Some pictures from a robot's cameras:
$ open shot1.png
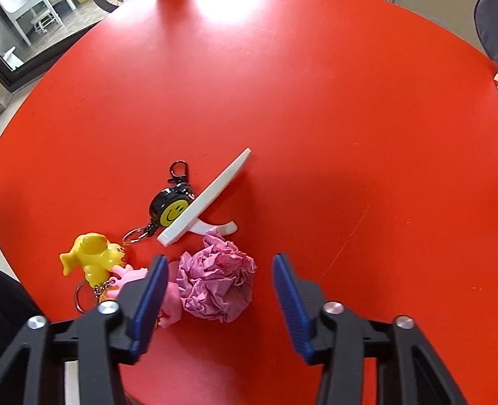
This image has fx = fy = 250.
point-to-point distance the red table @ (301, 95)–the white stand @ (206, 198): 11 cm
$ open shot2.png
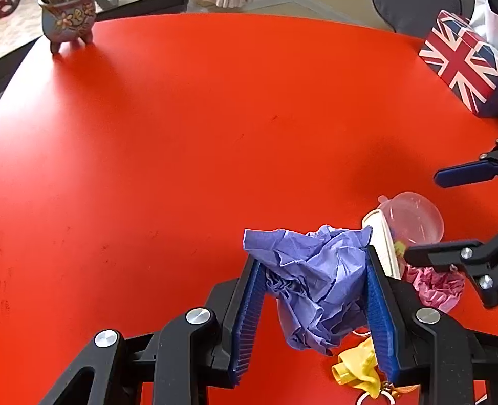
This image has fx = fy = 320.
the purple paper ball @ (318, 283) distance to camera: 10 cm
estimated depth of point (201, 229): 21 cm
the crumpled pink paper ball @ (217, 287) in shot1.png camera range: 11 cm
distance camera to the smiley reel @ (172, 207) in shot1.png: 13 cm
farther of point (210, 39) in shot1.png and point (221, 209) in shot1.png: point (210, 39) in shot1.png
